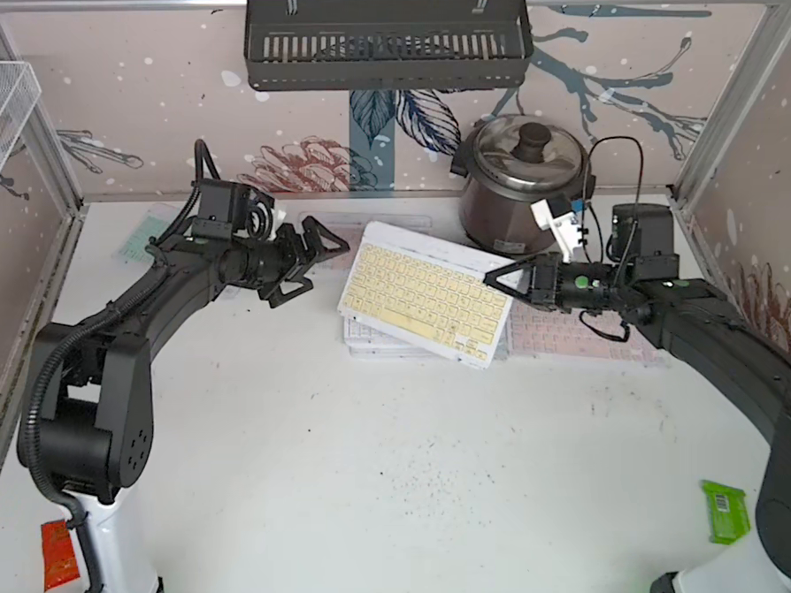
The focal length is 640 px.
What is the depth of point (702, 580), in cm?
62.4
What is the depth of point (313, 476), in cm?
89.7
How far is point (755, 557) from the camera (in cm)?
54.2
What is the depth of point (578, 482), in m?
0.888
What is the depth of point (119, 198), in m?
1.265
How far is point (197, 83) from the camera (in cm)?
109.6
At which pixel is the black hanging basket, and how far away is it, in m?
(293, 41), 0.955 m
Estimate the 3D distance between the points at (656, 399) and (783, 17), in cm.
60.4
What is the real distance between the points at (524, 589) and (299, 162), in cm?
78.9
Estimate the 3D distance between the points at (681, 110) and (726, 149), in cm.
11.5
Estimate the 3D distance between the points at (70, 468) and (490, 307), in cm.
52.6
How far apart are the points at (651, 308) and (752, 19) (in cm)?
61.8
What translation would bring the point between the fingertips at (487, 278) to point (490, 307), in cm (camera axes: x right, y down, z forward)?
0.2, 3.7, -1.1
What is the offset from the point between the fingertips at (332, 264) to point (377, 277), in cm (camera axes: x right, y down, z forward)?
6.5, 1.8, 0.3
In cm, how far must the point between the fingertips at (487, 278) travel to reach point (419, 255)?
10.4
